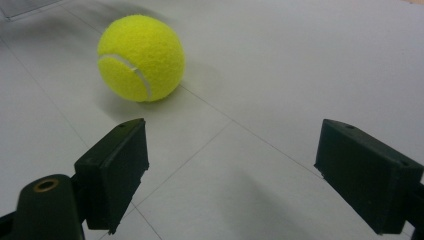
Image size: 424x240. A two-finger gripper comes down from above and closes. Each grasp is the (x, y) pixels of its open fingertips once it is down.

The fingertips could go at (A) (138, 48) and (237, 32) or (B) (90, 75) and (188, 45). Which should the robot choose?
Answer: B

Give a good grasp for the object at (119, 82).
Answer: [[88, 71], [198, 53]]

